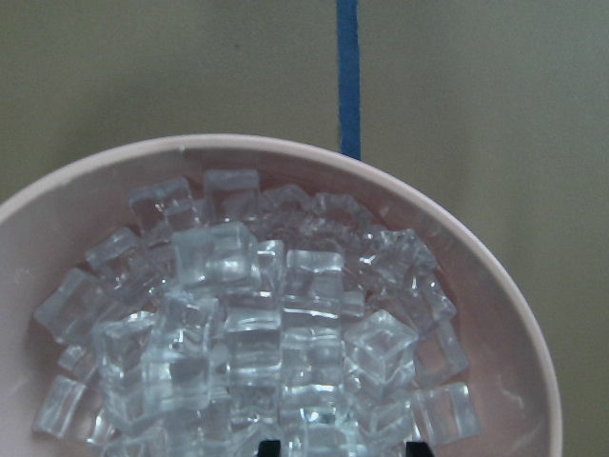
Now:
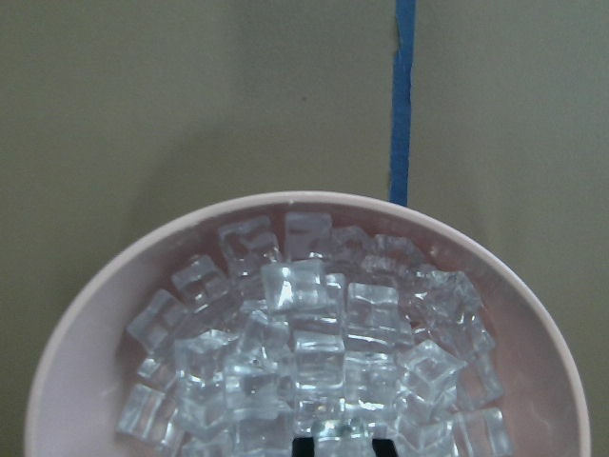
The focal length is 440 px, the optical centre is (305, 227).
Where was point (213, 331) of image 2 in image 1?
[142, 313]
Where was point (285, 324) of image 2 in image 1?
[214, 300]
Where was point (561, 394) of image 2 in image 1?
[527, 365]
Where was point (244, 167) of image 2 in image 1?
[174, 127]
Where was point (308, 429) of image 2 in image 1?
[249, 418]
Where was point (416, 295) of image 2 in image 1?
[361, 259]
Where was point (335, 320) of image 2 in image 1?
[270, 293]
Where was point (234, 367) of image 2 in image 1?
[154, 353]
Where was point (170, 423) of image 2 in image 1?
[100, 417]
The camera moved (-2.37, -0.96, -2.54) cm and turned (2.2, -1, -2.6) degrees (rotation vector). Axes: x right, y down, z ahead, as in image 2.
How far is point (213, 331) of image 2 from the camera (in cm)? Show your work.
Match in image 1: (142, 313)
Lens distortion: small
Corrected for the turn = (142, 313) rotated by (-2.2, 1, 2.6) degrees = (145, 323)
Shift in x = 145 - 213 = -68 px
Pixels from centre = 145 - 305 = -160 px
Depth = (focal length × move right - pixels from centre × move ahead) / shift = (440 × (-2.37) - (-160) × (-2.54)) / (-68) = (-1042.8 - 406.4) / (-68) = -1449.2 / (-68) = 21.3 cm
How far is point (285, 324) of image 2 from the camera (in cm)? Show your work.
Match in image 1: (214, 300)
Lens distortion: small
Corrected for the turn = (214, 300) rotated by (-2.2, 1, 2.6) degrees = (218, 313)
Shift in x = 218 - 285 = -67 px
Pixels from centre = 218 - 305 = -87 px
Depth = (focal length × move right - pixels from centre × move ahead) / shift = (440 × (-2.37) - (-87) × (-2.54)) / (-67) = (-1042.8 - 220.98) / (-67) = -1263.78 / (-67) = 18.9 cm
